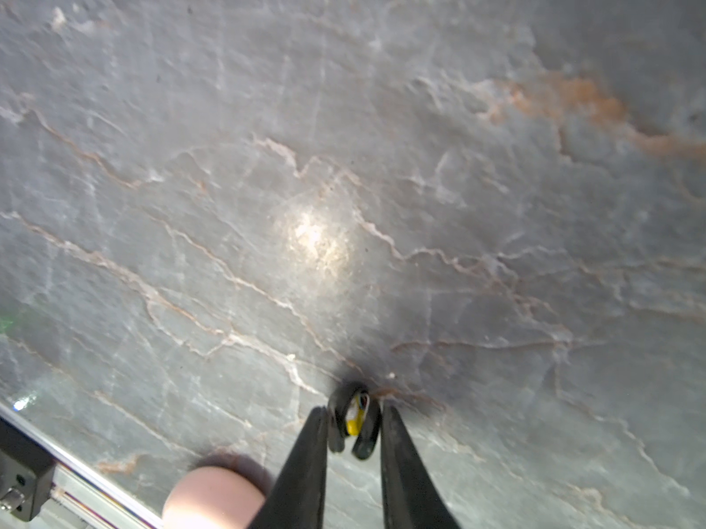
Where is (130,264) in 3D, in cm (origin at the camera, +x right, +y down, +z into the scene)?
(-7.9, 0.0, 10.5)

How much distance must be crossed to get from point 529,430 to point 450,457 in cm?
2.7

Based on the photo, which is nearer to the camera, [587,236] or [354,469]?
[587,236]

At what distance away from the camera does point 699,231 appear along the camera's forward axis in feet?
0.205

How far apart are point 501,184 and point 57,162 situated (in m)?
0.135

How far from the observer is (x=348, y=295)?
0.290 ft

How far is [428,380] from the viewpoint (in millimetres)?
92

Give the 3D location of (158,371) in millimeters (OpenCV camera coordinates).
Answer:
(-80, 41, 123)

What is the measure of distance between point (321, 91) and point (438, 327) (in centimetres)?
6.6

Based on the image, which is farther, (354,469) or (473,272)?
(354,469)

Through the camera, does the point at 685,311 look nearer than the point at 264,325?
Yes

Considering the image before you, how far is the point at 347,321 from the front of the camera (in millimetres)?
92

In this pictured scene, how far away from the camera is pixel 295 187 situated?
0.262 feet

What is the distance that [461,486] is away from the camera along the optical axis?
0.346 feet

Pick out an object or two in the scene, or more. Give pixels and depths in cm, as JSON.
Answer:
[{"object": "small black earbud", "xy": [355, 415], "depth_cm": 9.5}, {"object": "closed pink case", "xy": [214, 497], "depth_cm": 12.0}]

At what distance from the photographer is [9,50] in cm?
8.6

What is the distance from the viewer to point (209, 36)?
7.1 cm

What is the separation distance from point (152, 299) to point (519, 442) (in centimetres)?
13.1
